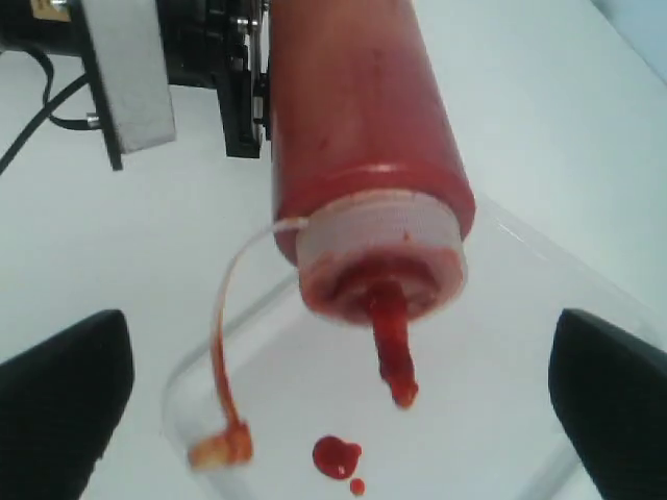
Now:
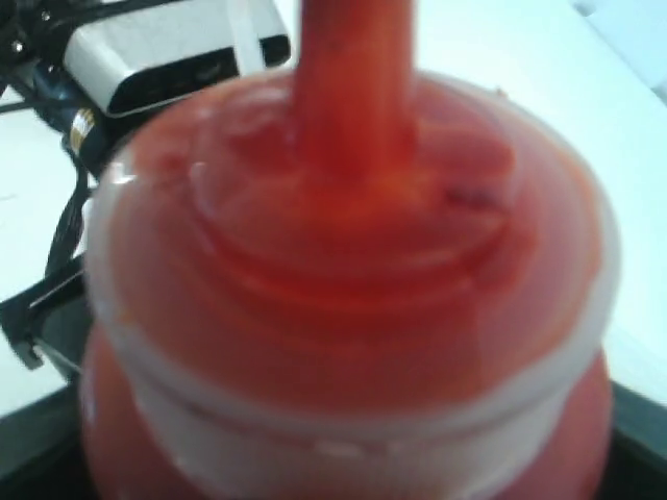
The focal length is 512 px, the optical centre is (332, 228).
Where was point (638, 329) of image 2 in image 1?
[580, 244]
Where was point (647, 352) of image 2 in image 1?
[589, 265]
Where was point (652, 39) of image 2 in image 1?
out of view
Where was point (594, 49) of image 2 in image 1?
out of view
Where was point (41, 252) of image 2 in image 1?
out of view
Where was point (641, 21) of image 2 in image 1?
out of view
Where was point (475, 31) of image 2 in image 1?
out of view
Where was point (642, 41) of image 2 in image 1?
out of view
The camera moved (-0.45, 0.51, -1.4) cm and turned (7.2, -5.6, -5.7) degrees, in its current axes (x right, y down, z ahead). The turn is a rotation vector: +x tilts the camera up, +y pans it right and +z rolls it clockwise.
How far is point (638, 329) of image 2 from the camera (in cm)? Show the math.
Match in image 1: (580, 244)
Lens distortion: small
Corrected for the turn = (580, 244) rotated by (-7.2, 5.6, 5.7) degrees = (643, 341)
Shift in y = 341 - 329 = 12 px
Pixels from centre = 341 - 228 = 113 px
Depth = (focal length * move down - pixels from centre * move ahead) / shift = (512 * 0.51 - 113 * (-1.4)) / 12 = (261.12 - (-158.2)) / 12 = 419.32 / 12 = 34.9 cm
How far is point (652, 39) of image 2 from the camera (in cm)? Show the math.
Match in image 1: out of view, so can't triangulate
Depth ~ 51.5 cm
